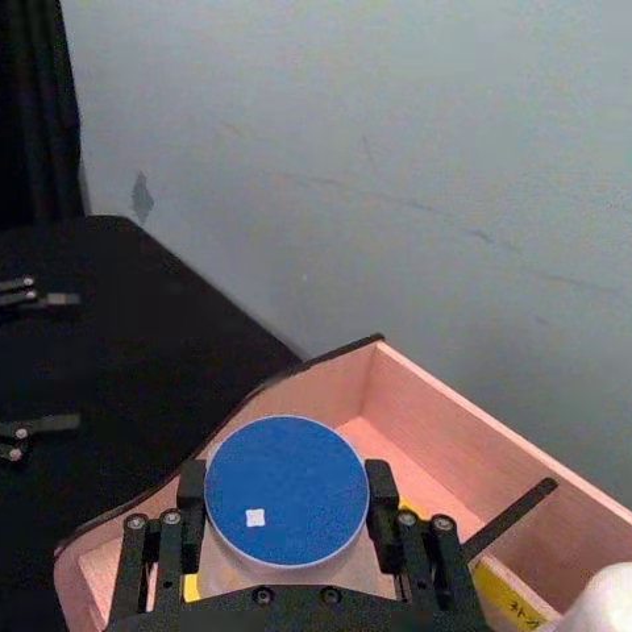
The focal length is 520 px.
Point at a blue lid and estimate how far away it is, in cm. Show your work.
Location: (286, 481)
Opposite edges: (206, 491), (368, 491)
Apparent size = 368 - 206 = 162 px
Actual size ~ 4.5 cm
Distance from the camera = focal length * actual size / apparent size = 520 * 4.5 / 162 = 14.4 cm
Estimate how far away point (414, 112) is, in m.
0.331
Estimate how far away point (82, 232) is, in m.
0.719
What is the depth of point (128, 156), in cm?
71.4
